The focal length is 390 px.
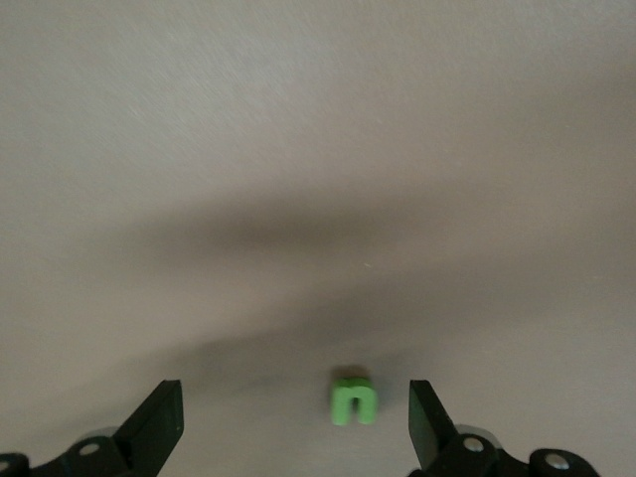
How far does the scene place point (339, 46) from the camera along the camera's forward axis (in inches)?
6.80

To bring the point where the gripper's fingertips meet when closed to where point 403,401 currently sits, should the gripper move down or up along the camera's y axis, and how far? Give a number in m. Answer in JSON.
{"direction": "down", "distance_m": 0.030}

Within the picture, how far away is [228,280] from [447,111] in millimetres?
135

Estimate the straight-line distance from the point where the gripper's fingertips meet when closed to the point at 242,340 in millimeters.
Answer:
46

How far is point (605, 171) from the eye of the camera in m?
0.209

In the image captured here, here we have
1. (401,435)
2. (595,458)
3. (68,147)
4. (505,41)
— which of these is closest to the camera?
(68,147)

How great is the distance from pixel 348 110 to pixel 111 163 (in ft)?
0.357

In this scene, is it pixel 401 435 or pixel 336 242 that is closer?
pixel 336 242

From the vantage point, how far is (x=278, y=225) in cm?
18.6

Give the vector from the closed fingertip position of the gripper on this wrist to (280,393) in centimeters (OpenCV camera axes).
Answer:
(-1.1, 1.9, 4.3)

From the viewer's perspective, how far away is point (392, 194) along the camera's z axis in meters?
0.192

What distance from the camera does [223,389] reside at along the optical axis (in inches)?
7.91

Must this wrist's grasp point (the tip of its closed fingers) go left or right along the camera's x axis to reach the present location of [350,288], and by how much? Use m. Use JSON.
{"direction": "right", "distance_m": 0.025}

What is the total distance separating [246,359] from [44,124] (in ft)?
0.461

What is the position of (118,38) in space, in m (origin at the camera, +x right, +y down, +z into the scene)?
(-0.084, -0.085, 0.158)

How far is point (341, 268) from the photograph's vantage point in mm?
197

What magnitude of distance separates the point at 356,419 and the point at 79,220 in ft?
0.579

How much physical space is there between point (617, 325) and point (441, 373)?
11.6cm

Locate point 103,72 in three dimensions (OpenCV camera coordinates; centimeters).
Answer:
(-9.1, -7.2, 16.0)

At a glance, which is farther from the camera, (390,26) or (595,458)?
(595,458)

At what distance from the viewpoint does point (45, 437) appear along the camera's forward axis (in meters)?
0.191

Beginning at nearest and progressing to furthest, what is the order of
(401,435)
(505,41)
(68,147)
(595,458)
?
(68,147)
(505,41)
(401,435)
(595,458)

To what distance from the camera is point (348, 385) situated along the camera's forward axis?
0.679ft

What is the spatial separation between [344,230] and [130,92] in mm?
113

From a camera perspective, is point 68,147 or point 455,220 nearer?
point 68,147

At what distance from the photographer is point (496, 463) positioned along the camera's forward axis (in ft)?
0.320

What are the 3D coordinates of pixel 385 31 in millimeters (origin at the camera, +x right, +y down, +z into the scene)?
(29, -97, 174)
